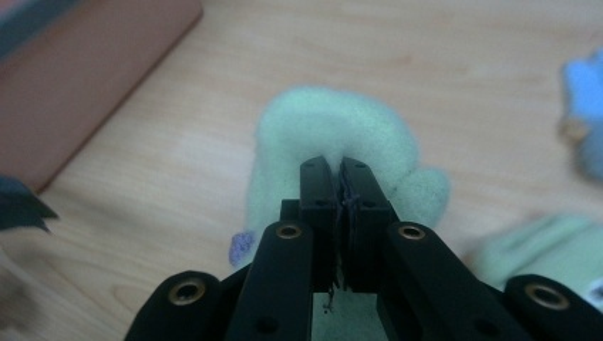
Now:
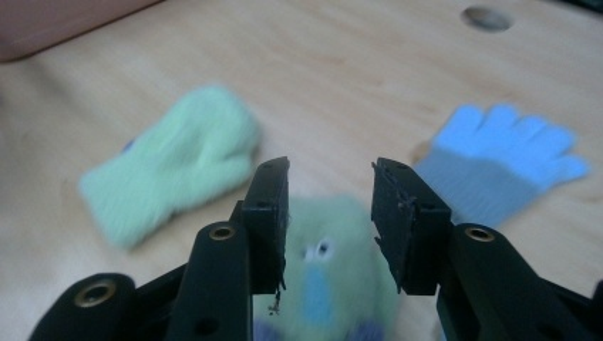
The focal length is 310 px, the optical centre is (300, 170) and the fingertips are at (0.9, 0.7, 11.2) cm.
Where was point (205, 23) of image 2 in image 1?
[232, 67]
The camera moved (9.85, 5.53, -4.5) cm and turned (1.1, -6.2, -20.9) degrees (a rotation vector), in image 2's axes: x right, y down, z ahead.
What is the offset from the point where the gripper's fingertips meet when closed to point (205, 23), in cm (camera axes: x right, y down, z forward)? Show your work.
In image 1: (232, 67)
Lens distortion: small
Corrected for the turn = (232, 67) rotated by (-1.1, 6.2, 20.9) degrees = (305, 63)
Parallax in x = 305 - 205 = 100 px
Pixels from centre = 305 - 300 = 5 px
Depth = (focal length * move right - pixels from centre * move ahead) / parallax = (310 * 9.85 - 5 * (-4.5)) / 100 = (3053.5 - (-22.5)) / 100 = 3076 / 100 = 30.8 cm
Right of the camera ≈ -9.5 cm
Down from the camera ≈ -14.7 cm
From the fingertips = (right, down, depth) - fingertips = (-9.5, -14.7, 30.8) - (0.9, 0.7, 11.2) = (-10.4, -15.4, 19.6) cm
Between the fingers? no
